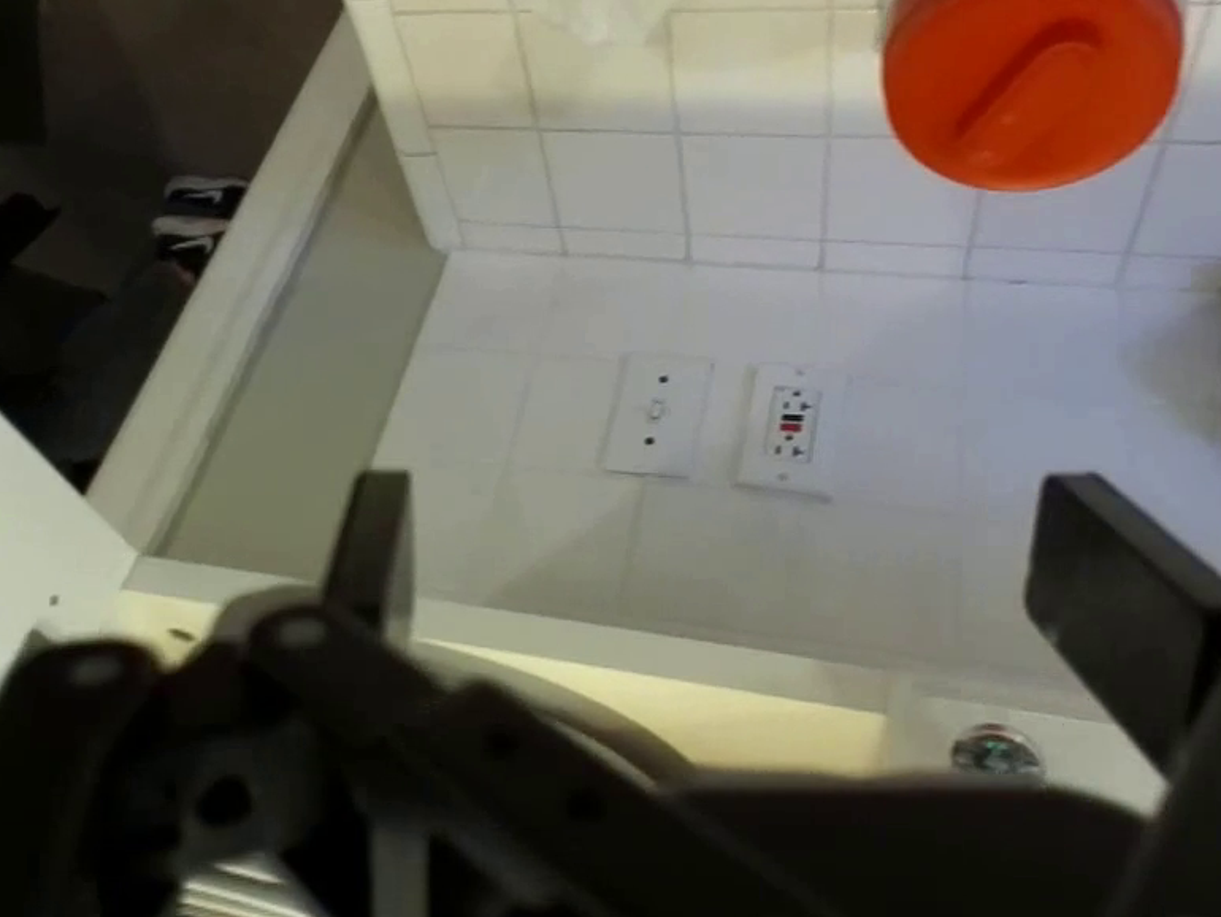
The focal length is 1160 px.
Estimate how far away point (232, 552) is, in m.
0.937
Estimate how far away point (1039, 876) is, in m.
0.085
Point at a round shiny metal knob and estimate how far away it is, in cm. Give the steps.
Position in the image: (988, 751)
Edge pixels: (951, 744), (1039, 755)
Size in the image = sqrt((1039 - 951)^2 + (755 - 744)^2) = 89 px
Real size ≈ 3.0 cm
Depth = focal length * real size / size in the image = 1160 * 3.0 / 89 = 39.1 cm
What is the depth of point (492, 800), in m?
0.085
